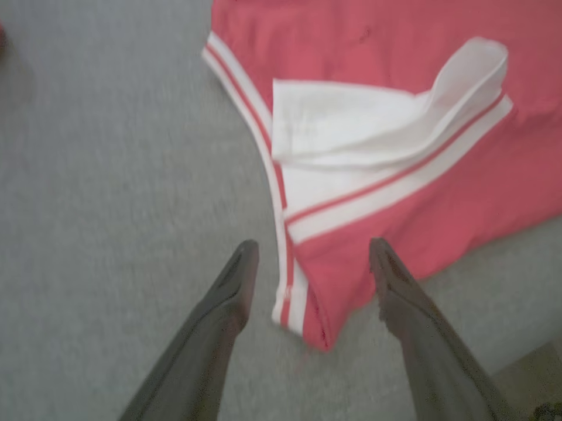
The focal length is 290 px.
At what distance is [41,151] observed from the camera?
0.146 meters

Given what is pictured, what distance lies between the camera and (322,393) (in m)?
0.133

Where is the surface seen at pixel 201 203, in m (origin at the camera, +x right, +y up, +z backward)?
(-0.038, 0.003, -0.145)

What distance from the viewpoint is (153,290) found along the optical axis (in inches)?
5.15

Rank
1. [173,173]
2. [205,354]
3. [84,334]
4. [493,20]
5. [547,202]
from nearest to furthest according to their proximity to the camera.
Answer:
[205,354], [84,334], [173,173], [547,202], [493,20]

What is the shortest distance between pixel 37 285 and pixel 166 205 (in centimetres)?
6.1

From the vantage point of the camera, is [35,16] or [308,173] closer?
[308,173]

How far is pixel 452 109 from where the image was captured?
0.452ft

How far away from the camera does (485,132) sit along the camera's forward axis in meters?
0.162

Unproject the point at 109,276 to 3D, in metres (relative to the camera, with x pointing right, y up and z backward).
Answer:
(-0.074, -0.029, -0.130)

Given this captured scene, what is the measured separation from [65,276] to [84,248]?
13 mm

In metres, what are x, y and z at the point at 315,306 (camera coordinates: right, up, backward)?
(0.016, -0.045, -0.131)

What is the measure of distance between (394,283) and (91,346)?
124mm

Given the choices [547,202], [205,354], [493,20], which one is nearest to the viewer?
[205,354]

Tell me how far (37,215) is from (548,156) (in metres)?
0.310

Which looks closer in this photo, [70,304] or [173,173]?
[70,304]

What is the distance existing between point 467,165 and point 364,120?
0.074 metres

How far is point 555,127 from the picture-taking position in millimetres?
194

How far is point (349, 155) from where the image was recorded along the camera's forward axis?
149 mm

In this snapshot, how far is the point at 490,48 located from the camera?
13.0 centimetres

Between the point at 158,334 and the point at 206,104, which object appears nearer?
the point at 158,334

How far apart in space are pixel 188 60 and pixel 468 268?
0.206m

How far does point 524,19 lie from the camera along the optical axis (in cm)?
24.8
